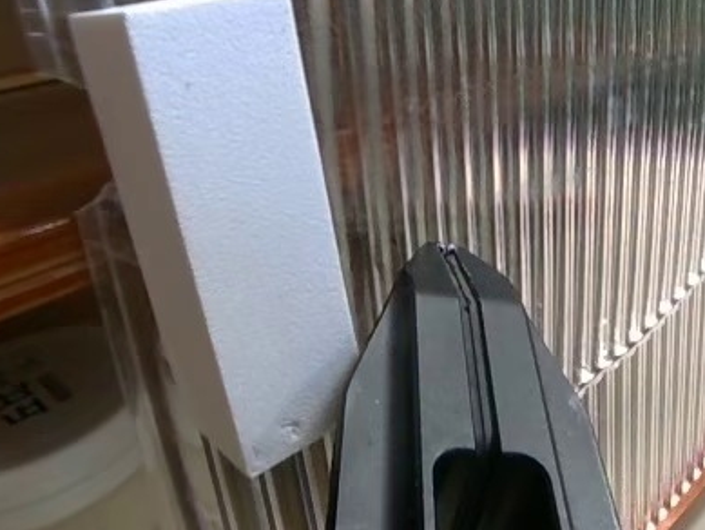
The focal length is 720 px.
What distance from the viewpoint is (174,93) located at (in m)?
0.072

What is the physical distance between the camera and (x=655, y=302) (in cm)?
18.3

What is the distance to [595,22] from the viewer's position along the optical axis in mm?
132

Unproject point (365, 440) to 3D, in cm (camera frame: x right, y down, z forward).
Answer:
(0.1, 1.7, 7.1)

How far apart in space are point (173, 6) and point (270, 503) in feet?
0.225

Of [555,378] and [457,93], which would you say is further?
[457,93]

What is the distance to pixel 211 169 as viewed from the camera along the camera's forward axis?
7.5 cm

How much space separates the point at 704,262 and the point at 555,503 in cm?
16.2

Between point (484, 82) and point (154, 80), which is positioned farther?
point (484, 82)

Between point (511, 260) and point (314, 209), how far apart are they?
2.47 inches

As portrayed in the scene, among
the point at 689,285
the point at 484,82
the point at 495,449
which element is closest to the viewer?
the point at 495,449

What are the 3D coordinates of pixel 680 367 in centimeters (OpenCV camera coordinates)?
(10.0, 3.1, 21.3)

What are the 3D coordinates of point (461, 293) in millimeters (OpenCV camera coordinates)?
(14, 3, 90)

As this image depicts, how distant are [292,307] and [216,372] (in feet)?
0.037

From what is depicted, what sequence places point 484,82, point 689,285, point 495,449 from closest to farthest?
1. point 495,449
2. point 484,82
3. point 689,285

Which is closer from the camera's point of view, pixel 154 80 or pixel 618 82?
pixel 154 80

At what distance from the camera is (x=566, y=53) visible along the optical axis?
0.424 feet

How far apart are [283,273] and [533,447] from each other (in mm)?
33

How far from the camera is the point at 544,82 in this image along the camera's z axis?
0.421ft

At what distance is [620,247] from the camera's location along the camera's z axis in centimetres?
16.4

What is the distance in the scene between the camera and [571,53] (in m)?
0.130

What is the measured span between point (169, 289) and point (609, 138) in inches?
4.11

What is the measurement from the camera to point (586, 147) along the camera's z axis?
14.3 centimetres
